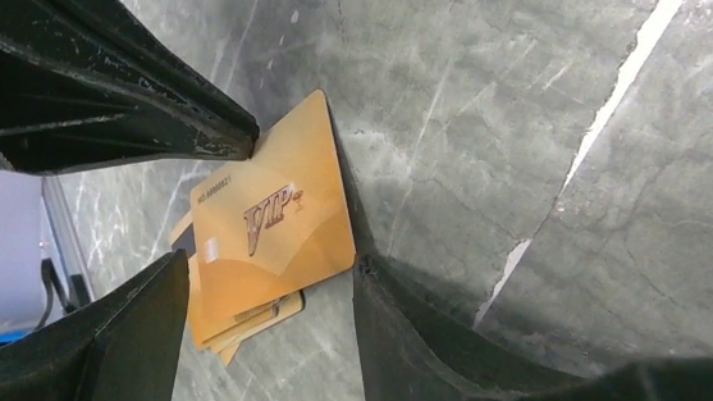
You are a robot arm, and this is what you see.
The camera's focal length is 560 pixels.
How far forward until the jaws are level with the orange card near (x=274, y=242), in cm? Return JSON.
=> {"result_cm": 2.1}
